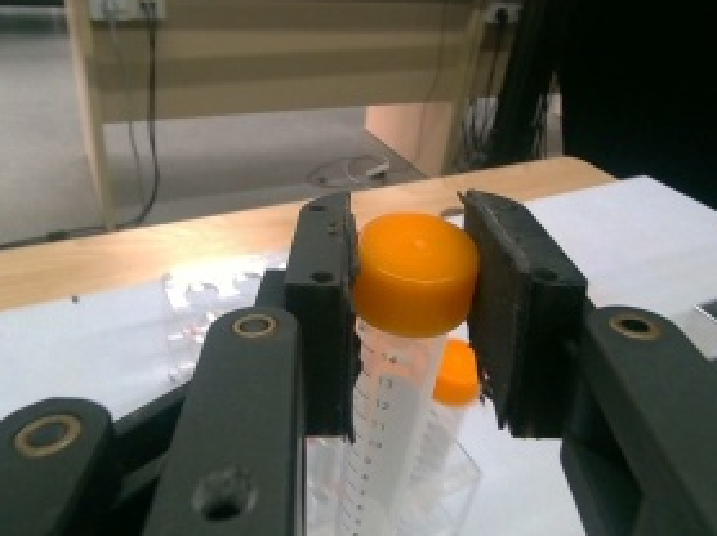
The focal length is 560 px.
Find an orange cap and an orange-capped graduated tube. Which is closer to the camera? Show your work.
Orange cap: pixel (457, 380), depth ≈ 17.3 cm
Orange-capped graduated tube: pixel (416, 251), depth ≈ 10.1 cm
Comparison: 10.1 < 17.3
Closer to the camera: orange-capped graduated tube
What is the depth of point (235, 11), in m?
1.433
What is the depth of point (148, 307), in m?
0.361
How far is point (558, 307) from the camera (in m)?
0.078
